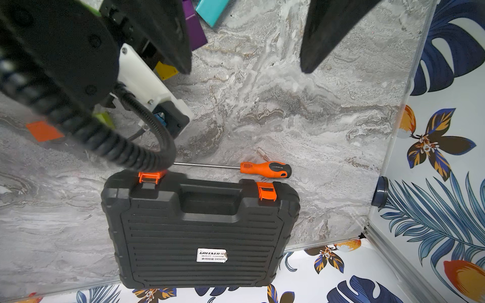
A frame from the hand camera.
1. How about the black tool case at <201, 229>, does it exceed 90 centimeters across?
no
